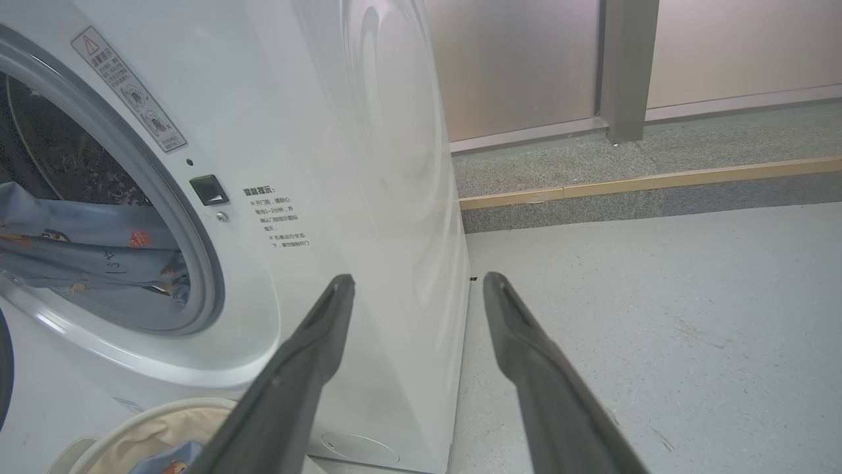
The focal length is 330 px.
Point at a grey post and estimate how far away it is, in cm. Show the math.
Position in the image: (623, 86)
Opposite edges: (601, 70), (650, 72)
Apparent size = √((650 - 601)² + (72 - 70)²) = 49 px
True size ≈ 13.0 cm
Depth = focal length · true size / apparent size = 330 · 13.0 / 49 = 87.6 cm
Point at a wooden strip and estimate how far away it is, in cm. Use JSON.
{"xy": [592, 189], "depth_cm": 82.9}
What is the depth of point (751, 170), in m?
0.73
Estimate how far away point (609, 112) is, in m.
0.98
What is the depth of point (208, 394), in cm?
41.5
